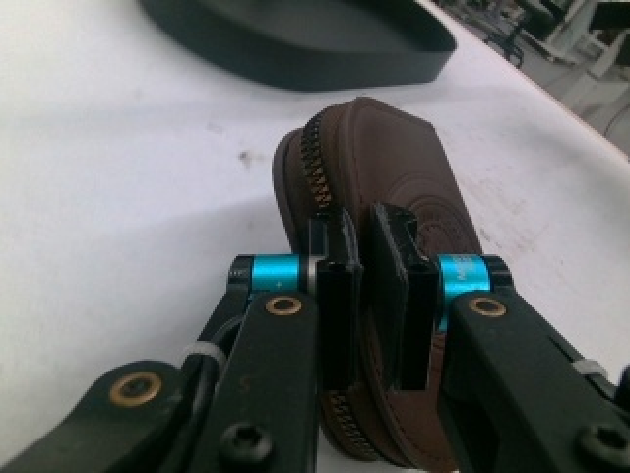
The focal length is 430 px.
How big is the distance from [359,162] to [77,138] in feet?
0.398

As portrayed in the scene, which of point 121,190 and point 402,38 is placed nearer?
point 121,190

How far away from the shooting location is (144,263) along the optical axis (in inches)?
5.79

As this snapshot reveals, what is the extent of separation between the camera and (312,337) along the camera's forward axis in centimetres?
6.6

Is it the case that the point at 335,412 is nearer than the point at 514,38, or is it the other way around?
the point at 335,412

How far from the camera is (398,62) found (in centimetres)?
31.6

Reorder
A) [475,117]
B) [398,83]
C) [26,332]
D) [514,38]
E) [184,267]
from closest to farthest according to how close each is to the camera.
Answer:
[26,332] → [184,267] → [398,83] → [475,117] → [514,38]

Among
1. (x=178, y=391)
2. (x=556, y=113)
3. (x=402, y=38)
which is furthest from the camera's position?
(x=556, y=113)

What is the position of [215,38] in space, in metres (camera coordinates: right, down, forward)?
(-0.055, -0.109, 0.236)

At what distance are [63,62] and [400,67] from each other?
0.228 meters

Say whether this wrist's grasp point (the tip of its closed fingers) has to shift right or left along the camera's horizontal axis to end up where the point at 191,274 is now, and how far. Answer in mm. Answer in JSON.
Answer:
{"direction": "left", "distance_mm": 55}

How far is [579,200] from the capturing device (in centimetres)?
35.3

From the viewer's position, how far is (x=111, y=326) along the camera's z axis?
12.9 centimetres

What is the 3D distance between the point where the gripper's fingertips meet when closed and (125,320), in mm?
74

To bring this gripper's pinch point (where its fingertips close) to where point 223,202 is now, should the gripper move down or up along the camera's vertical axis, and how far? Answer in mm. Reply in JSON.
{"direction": "up", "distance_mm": 22}

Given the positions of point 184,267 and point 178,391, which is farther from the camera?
point 184,267

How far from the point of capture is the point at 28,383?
0.111 m

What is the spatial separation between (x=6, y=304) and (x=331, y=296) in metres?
0.097

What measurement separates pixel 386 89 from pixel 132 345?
0.273 metres

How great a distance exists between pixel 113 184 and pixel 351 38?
281 millimetres

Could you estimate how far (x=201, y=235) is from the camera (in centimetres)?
16.5

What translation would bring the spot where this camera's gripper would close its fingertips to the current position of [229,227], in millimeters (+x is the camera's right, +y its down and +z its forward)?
(-46, -11, 60)

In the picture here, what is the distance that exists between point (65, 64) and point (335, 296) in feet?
0.614

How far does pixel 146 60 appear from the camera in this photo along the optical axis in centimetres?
22.5

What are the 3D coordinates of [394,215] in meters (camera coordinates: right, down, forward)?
(0.019, -0.005, 0.100)

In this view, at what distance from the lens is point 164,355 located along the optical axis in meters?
0.129

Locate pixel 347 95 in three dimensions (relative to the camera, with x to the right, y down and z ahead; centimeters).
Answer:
(2.3, -9.8, 29.6)
